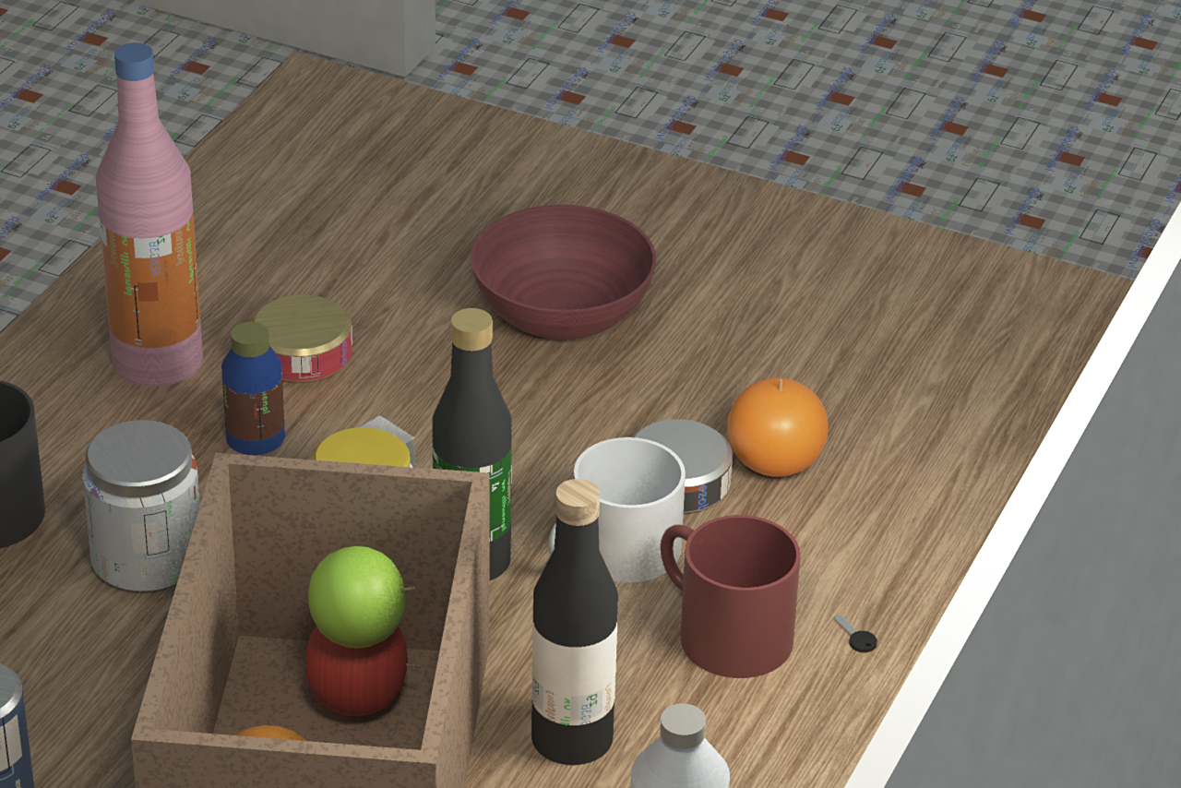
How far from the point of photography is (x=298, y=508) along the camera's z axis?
91.07 inches

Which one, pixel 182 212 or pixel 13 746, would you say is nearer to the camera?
pixel 13 746

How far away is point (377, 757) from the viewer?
2.058 metres

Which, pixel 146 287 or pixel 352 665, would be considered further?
pixel 146 287

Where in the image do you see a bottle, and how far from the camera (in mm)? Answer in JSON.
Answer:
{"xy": [477, 426], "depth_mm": 2364}

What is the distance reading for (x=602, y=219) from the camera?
2.754m

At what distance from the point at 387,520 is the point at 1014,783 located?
490 millimetres

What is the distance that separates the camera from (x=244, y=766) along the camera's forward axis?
2.072 meters

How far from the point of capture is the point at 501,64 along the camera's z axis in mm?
4421

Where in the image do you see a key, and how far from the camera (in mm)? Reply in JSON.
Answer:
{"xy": [857, 638], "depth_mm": 2406}

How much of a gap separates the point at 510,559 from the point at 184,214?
1.281ft

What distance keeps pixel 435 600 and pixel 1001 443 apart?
0.528 m

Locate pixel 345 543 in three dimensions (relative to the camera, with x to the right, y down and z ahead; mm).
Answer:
(-180, 110, 2330)

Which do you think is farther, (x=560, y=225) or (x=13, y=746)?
(x=560, y=225)

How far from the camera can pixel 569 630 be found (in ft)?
7.274

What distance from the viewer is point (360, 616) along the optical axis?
2227 millimetres

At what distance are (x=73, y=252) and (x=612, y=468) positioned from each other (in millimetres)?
1708

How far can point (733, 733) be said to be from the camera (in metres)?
2.327

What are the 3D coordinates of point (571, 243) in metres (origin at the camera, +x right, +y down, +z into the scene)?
(-0.016, -0.132, 2.767)
